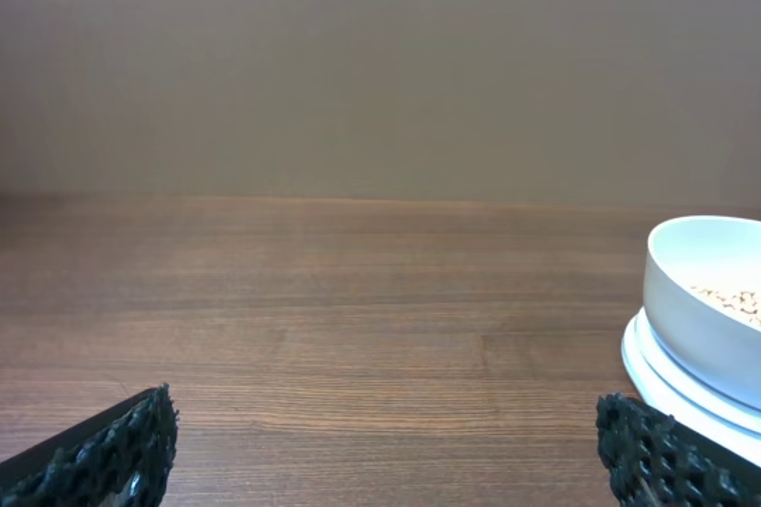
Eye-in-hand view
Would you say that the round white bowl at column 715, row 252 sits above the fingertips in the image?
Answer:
Yes
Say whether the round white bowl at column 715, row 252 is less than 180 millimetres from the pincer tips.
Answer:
No
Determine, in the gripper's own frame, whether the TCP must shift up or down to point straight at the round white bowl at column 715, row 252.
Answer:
Down
